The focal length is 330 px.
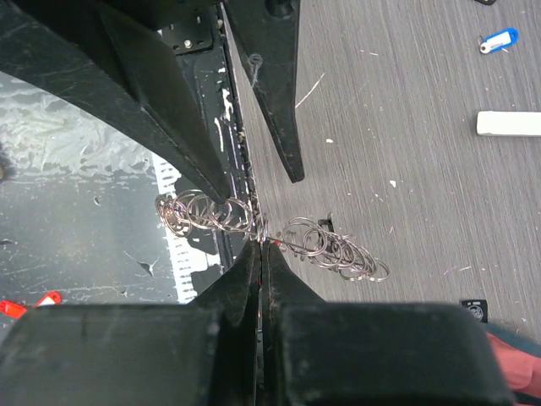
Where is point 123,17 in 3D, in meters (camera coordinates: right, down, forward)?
(-0.046, -0.061, 0.106)

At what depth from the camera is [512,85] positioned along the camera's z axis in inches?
17.91

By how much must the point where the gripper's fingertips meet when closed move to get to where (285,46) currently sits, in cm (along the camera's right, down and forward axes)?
(0.8, -6.4, -5.5)

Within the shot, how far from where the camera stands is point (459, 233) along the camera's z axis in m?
0.456

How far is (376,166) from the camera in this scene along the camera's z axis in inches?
18.22

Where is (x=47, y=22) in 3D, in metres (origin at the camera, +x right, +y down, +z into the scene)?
(-0.047, -0.039, 0.070)

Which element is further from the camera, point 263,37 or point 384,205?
point 384,205

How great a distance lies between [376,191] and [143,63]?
0.407 meters

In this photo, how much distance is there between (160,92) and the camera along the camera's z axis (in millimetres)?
110

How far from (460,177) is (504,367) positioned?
25.5cm

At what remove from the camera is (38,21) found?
69 millimetres

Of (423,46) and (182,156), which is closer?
(182,156)

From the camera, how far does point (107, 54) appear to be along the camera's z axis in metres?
0.086

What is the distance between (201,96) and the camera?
47.7cm

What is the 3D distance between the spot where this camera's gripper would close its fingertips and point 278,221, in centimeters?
32.0

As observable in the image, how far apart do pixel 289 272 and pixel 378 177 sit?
0.395 metres

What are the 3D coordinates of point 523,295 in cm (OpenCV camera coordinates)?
(35.4, 12.1, 45.0)

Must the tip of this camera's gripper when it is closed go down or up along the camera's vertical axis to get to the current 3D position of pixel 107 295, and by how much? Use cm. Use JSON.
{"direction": "down", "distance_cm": 11.0}

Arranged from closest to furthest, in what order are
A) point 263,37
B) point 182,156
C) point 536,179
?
1. point 263,37
2. point 182,156
3. point 536,179

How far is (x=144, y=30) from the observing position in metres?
0.121

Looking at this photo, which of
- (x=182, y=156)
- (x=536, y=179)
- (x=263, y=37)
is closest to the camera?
(x=263, y=37)

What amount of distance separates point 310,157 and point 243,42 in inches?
15.09

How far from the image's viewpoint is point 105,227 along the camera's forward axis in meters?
0.478

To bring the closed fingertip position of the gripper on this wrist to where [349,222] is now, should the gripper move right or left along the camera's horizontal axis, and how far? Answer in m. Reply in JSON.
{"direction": "right", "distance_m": 0.119}

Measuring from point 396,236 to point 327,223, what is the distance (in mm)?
96

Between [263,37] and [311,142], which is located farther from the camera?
[311,142]

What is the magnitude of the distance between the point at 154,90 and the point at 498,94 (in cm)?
51.5
